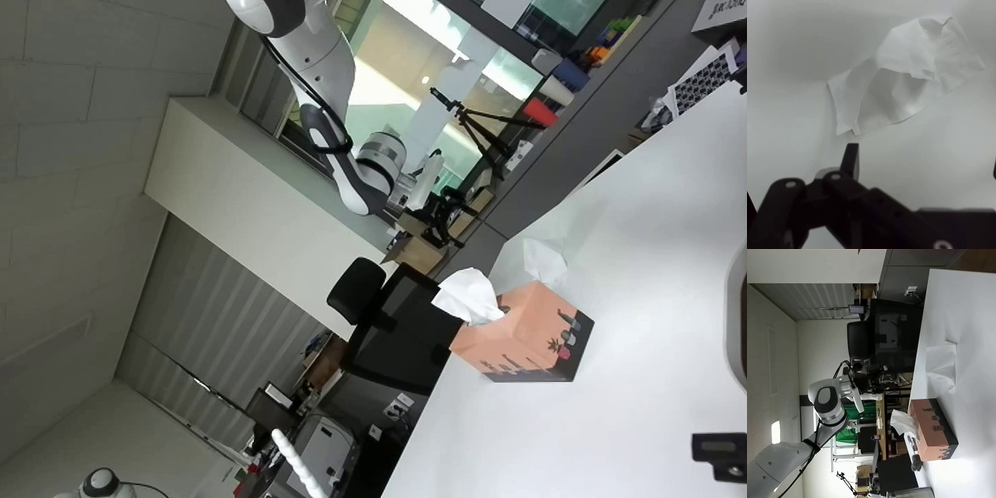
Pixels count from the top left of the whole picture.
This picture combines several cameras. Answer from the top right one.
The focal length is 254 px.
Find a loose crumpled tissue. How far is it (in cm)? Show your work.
Position in the image: (907, 51)
Edge pixels: (835, 115), (963, 32)
Apparent size = √((963 - 835)² + (115 - 32)²) = 153 px
Real size ≈ 21.6 cm
Depth = focal length · real size / apparent size = 254 · 21.6 / 153 = 35.9 cm
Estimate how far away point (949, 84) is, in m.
0.351
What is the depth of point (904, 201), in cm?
44.3
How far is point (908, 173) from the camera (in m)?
0.419
